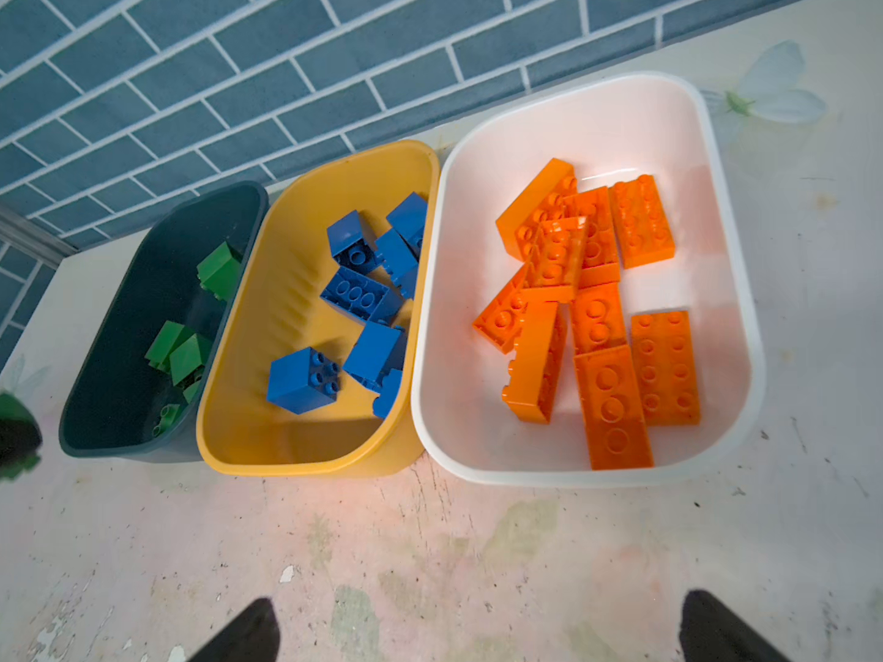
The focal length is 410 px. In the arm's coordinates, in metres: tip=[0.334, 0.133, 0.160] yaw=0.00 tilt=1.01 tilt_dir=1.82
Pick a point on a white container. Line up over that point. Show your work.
White container: pixel (435, 433)
Where the gripper would land: (574, 614)
Error right in the image ≈ -0.053 m
Error up in the image ≈ 0.079 m
Image right, in the arm's axes = (cos(yaw), sin(yaw)) = (cos(0.00), sin(0.00)) = (1.000, 0.000)
Image up, in the arm's axes = (-sin(yaw), cos(yaw)) = (0.000, 1.000)
Move = error right * image right + error up * image up = -0.053 * (1.000, 0.000) + 0.079 * (0.000, 1.000) = (-0.053, 0.079) m
Goal = tip + move = (0.334, 0.133) + (-0.053, 0.079) = (0.281, 0.212) m
Distance to move = sqrt((-0.053)^2 + 0.079^2) = 0.095 m
Lined up to begin with (within 0.02 m)? 0.095 >= 0.02, so no
